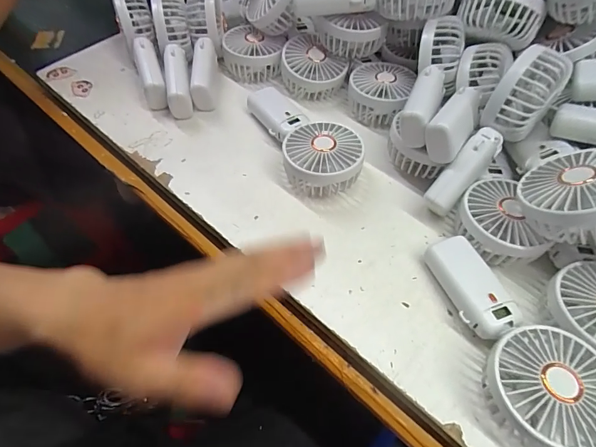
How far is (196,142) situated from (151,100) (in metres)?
0.086

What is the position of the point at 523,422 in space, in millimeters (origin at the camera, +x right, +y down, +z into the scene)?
(153, 135, 252)

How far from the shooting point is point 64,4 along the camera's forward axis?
32.31 inches

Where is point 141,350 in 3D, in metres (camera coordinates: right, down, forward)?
(-0.090, 0.074, 0.213)

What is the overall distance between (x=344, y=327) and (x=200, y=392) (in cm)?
15.4

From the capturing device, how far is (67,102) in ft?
1.638

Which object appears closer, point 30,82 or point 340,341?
point 340,341

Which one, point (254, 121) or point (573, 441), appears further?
point (254, 121)

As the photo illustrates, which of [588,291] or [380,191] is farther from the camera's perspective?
[380,191]

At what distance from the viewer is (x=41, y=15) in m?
0.823

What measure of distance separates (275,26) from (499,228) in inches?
14.31

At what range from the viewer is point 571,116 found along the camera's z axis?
347 millimetres

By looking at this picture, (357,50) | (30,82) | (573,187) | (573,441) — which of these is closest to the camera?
(573,441)

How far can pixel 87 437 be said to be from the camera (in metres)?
0.373

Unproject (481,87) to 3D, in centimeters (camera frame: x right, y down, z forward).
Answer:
(19.6, -14.6, 39.8)

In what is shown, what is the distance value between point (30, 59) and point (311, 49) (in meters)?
0.497

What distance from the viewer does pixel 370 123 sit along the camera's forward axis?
0.478 metres

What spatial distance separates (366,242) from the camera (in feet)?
1.239

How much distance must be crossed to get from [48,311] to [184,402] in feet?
0.373

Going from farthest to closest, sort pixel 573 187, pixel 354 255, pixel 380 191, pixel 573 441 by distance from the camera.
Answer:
pixel 380 191
pixel 354 255
pixel 573 187
pixel 573 441

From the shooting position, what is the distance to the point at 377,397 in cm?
31.9

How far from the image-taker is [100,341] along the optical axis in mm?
215

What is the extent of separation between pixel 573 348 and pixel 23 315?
0.394 metres
